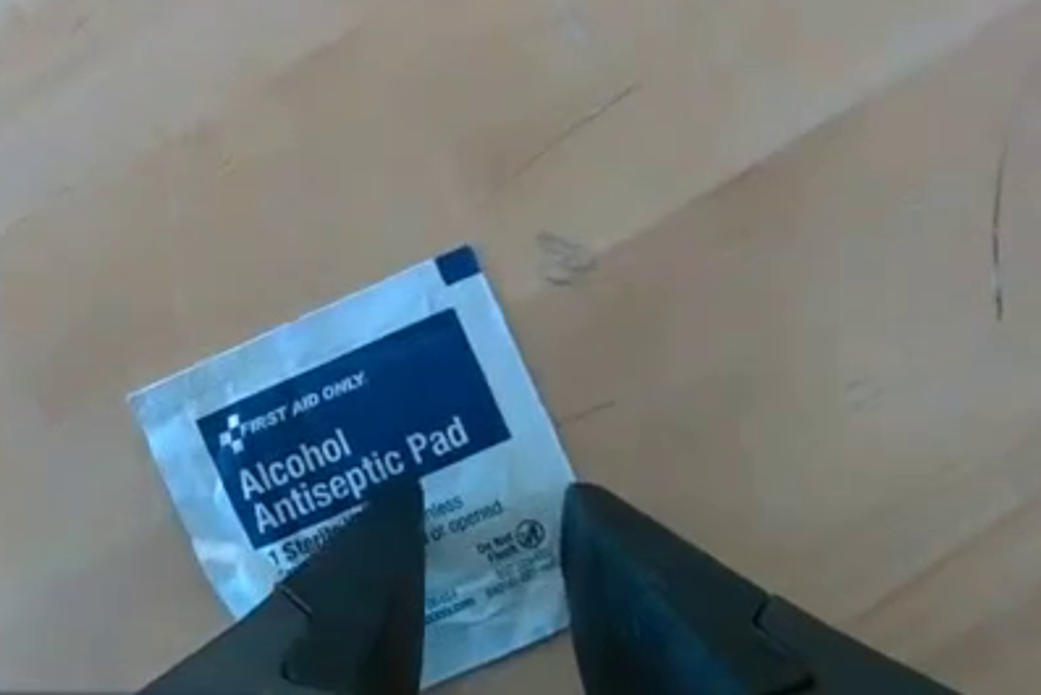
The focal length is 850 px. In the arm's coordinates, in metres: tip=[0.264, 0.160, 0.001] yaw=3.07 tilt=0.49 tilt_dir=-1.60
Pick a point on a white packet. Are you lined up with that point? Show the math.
White packet: pixel (381, 392)
Spot straight below the gripper: (503, 529)
Offset right in the image ≈ -0.017 m
Offset up in the image ≈ 0.020 m
Image right, in the arm's axes = (cos(yaw), sin(yaw)) = (cos(3.07), sin(3.07)) = (-0.997, 0.072)
Image up, in the arm's axes = (-sin(yaw), cos(yaw)) = (-0.072, -0.997)
Move = offset right × image right + offset up × image up = -0.017 × (-0.997, 0.072) + 0.020 × (-0.072, -0.997) = (0.016, -0.021) m
Target = tip + move = (0.264, 0.160) + (0.016, -0.021) = (0.280, 0.139) m
Length of the move = √(0.016² + (-0.021)²) = 0.026 m
Lined up (within 0.02 m)? 0.026 ≥ 0.02, so no
